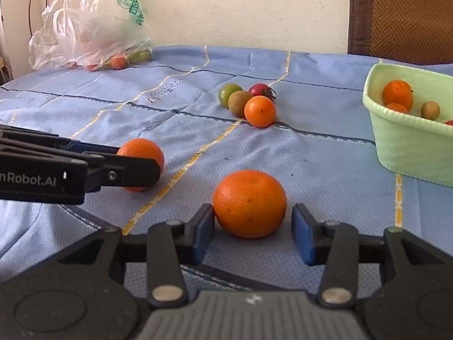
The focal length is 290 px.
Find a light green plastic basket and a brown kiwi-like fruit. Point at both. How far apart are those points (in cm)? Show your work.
Light green plastic basket: pixel (431, 151), depth ≈ 17.0 cm
Brown kiwi-like fruit: pixel (237, 100), depth ≈ 28.1 cm
Gap in the image plane ≈ 14.6 cm
Depth gap = 28.1 − 17.0 = 11.1 cm
Straight-line distance = √(gap in the image plane² + depth gap²) = √(14.6² + 11.1²) = 18.3 cm
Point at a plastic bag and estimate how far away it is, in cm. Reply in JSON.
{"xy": [95, 27], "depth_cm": 46.0}
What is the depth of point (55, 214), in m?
0.163
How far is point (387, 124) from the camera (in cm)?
17.8
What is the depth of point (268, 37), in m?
0.491
